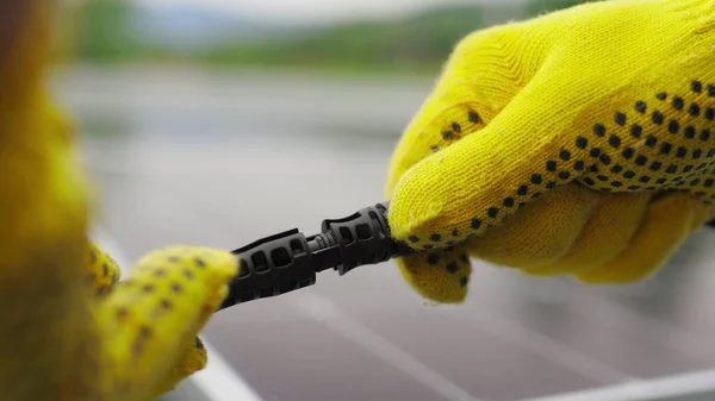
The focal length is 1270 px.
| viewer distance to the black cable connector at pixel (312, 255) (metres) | 0.46 |
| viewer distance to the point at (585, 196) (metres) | 0.51 |
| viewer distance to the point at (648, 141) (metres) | 0.48 |
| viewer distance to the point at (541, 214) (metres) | 0.50 |
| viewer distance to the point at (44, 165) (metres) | 0.34 |
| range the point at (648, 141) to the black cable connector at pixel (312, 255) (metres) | 0.13 |
